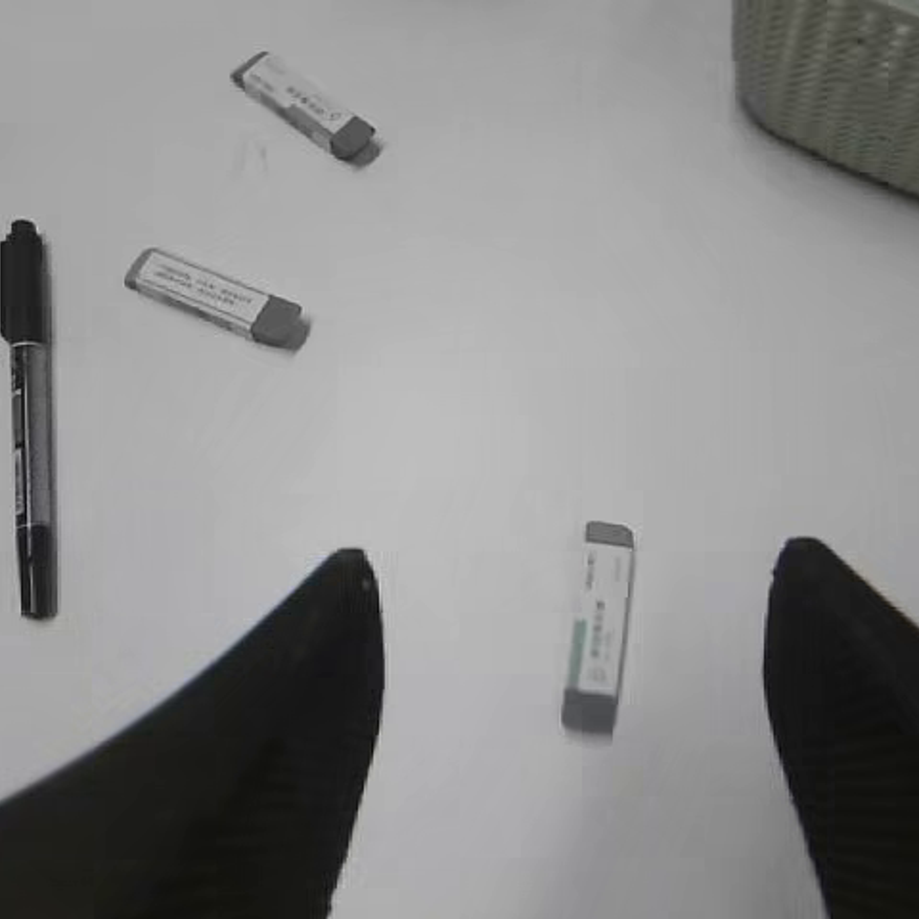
1. A stop to keep the eraser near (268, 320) from being dragged toward the gripper should go on which side of the eraser, right or left, in the camera's view?
right
2. Does the eraser fall inside the right half of the frame?
no
